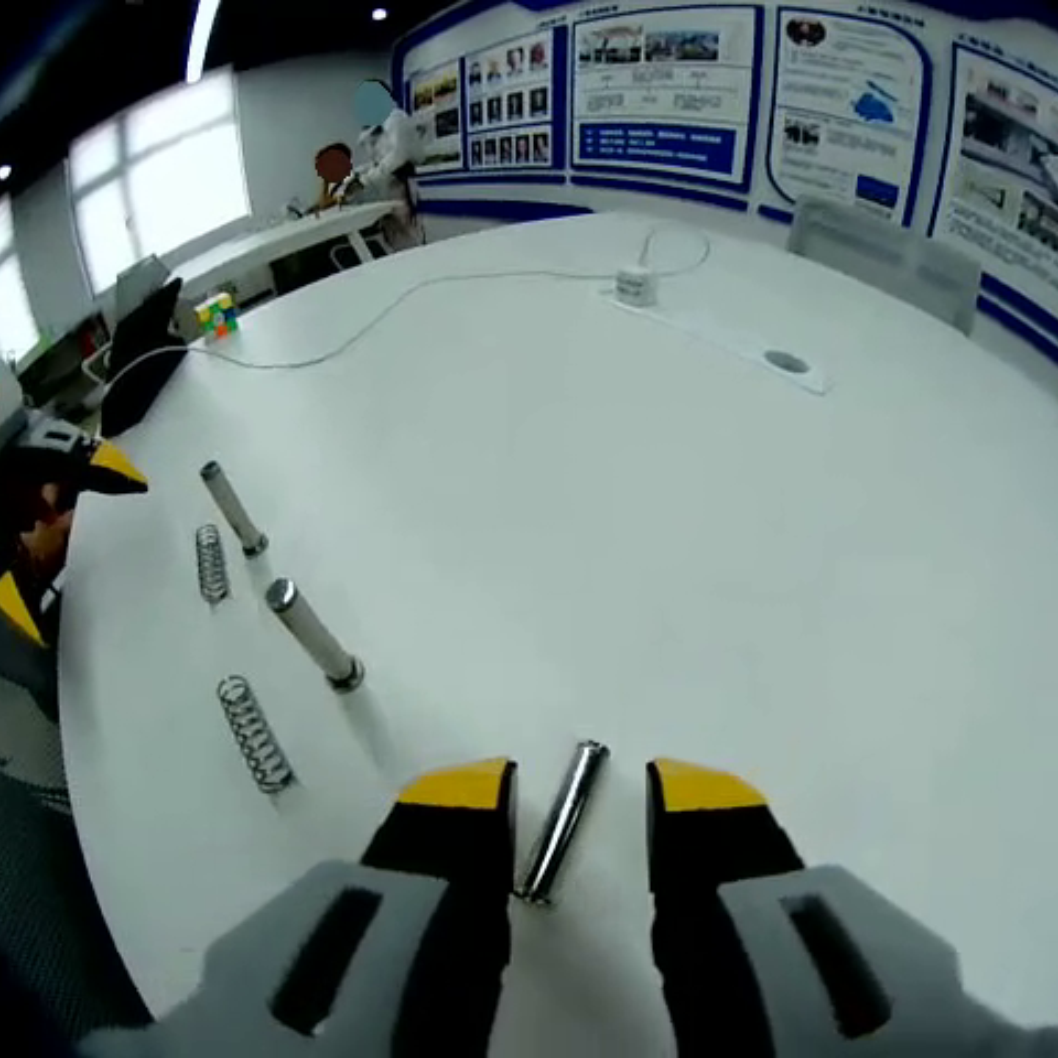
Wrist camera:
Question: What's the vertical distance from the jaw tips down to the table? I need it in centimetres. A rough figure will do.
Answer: 3 centimeters.

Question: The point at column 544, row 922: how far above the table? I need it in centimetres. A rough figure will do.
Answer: 0 centimeters.

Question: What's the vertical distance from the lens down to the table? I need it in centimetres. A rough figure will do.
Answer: 16 centimeters.

